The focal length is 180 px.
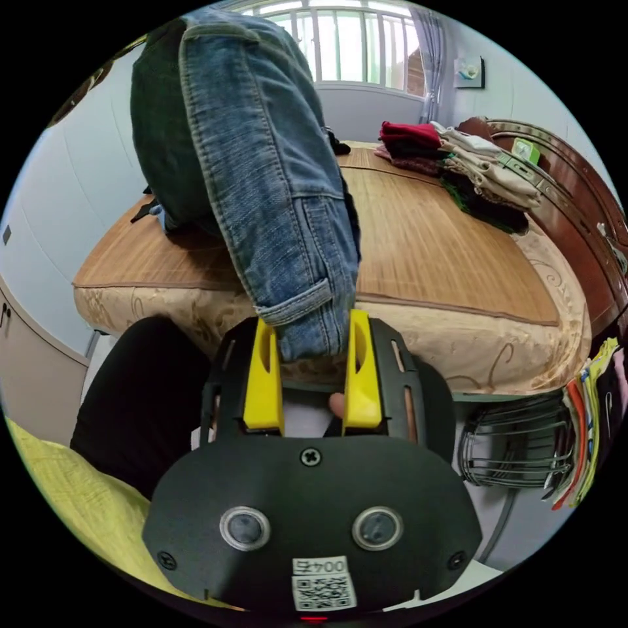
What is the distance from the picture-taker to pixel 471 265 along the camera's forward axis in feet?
0.959

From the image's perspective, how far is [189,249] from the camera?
0.340 m

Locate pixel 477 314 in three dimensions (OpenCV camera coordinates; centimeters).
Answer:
(26.4, -0.9, 22.9)

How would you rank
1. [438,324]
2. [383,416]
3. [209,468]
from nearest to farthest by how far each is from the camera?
[209,468] < [383,416] < [438,324]

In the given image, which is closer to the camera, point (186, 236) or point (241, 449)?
point (241, 449)

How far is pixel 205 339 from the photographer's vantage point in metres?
0.291

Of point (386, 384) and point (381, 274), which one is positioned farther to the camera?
point (381, 274)

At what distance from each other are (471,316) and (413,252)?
157 mm

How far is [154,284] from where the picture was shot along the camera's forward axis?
0.289 m

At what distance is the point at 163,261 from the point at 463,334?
61.4 centimetres

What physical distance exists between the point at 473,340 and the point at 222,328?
15.66 inches

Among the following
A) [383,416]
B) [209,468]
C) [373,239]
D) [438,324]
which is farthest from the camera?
[373,239]

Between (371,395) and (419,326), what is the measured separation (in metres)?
0.203

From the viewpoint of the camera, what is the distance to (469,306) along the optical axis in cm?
23.7

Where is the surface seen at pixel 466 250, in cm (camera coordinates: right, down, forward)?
(35.0, -16.1, 31.9)

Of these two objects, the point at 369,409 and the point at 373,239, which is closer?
the point at 369,409

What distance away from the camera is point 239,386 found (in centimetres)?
7.1

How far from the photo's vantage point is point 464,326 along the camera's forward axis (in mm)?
222

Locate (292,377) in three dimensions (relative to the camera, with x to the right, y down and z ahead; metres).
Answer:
(-0.042, 0.102, 0.313)

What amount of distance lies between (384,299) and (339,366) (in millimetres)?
116

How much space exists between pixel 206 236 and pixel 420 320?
18.43 inches

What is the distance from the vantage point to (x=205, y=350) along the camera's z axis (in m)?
0.307

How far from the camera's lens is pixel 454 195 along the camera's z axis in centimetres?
47.8
